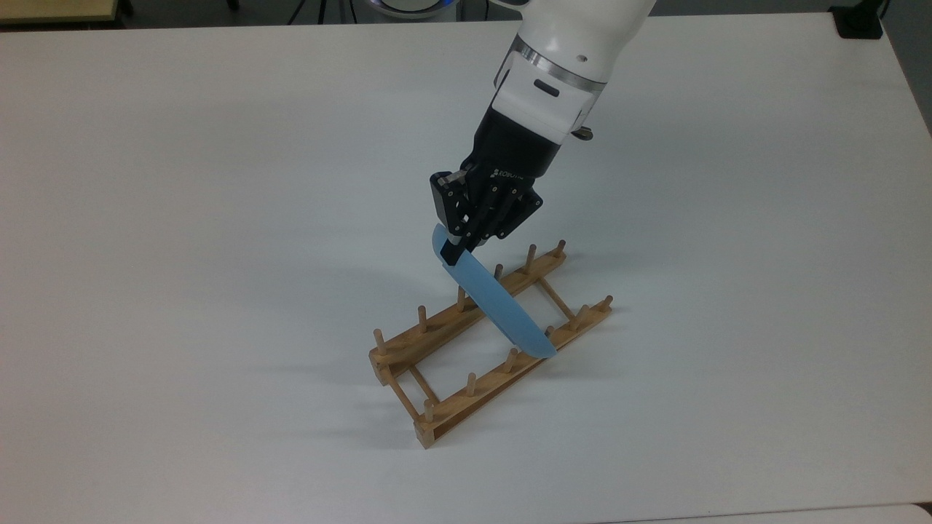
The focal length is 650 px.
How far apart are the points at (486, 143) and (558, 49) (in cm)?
10.2
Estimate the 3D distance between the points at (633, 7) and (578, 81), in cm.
6.7
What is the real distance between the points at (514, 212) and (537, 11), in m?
0.20
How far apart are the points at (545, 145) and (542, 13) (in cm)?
10.7
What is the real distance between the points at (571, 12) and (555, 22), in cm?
1.6
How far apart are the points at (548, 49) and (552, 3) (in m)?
0.04
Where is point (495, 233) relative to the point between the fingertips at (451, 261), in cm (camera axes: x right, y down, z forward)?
4.4, -2.8, -1.5
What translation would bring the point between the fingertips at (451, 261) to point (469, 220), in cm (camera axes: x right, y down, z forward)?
1.8, -3.9, -4.7
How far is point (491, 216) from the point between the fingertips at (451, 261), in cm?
6.9
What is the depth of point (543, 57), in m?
0.52
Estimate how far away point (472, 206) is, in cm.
62.2
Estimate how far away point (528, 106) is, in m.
0.49
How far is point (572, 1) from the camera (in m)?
0.49
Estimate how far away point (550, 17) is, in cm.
51.1
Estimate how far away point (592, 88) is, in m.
0.53
